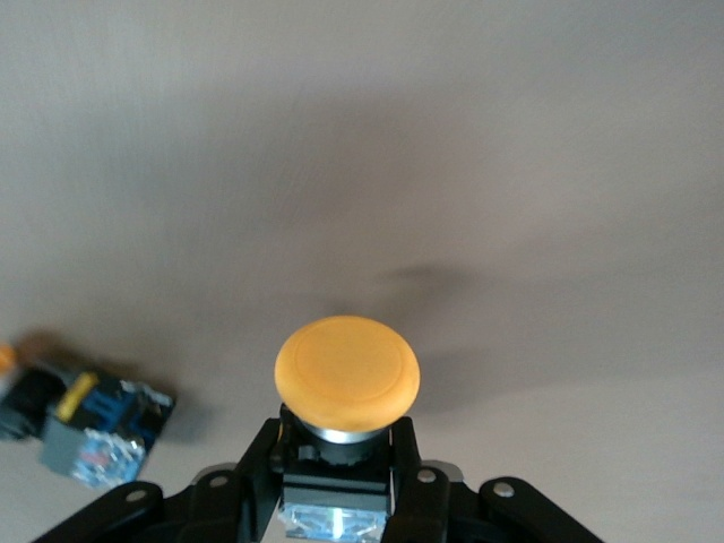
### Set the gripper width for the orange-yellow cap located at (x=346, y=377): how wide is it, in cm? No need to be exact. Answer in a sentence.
The true width of the orange-yellow cap located at (x=346, y=377) is 4 centimetres.

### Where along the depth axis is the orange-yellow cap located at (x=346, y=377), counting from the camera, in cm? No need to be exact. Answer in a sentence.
From where the picture was taken, the orange-yellow cap located at (x=346, y=377) is about 12 centimetres away.

